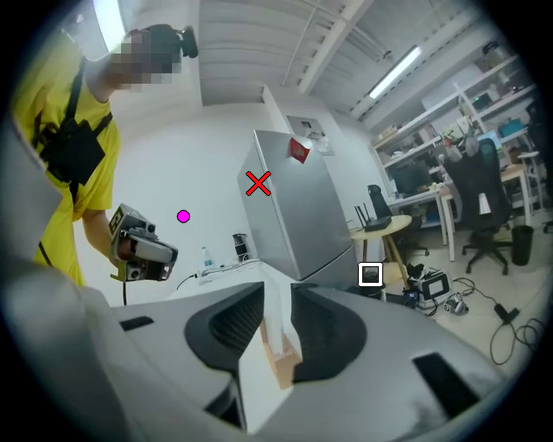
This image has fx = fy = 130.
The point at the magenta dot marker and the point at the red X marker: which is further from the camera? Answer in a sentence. Ranking the point at the magenta dot marker and the point at the red X marker by depth, the farther comes out as the point at the magenta dot marker.
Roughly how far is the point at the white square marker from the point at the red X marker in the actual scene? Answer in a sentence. distance from the point at the white square marker to the point at the red X marker is roughly 72.1 cm
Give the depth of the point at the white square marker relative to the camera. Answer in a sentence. In camera coordinates, the point at the white square marker has a depth of 39.9 cm.
